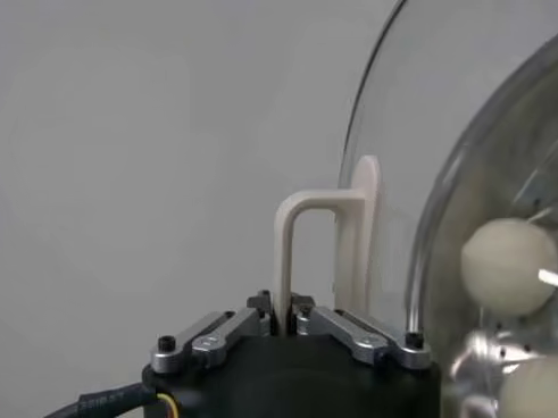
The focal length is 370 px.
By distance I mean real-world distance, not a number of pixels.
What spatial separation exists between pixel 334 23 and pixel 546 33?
10.68 inches

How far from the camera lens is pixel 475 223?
334 mm

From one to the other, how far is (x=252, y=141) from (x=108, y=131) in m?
0.201

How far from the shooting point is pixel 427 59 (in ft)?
1.673

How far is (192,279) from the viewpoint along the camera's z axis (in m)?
0.562

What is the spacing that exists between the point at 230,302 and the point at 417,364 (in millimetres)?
447

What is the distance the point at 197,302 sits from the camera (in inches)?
22.48

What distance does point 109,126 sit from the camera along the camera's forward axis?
1.654 feet

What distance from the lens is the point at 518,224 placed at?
0.984 feet

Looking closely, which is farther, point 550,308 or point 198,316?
point 198,316

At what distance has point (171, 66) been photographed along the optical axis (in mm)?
489

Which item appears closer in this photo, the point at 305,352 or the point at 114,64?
the point at 305,352

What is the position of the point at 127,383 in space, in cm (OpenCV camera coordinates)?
(-25.0, 28.8, 59.7)

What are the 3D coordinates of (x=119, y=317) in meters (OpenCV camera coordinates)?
(-0.251, 0.171, 0.571)

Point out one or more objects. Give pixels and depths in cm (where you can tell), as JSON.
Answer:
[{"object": "glass lid", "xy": [482, 125]}, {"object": "handle", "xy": [308, 222], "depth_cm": 55.0}]

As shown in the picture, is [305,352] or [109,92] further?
[109,92]

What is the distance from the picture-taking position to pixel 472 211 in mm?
333

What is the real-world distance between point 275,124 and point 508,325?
1.153 ft
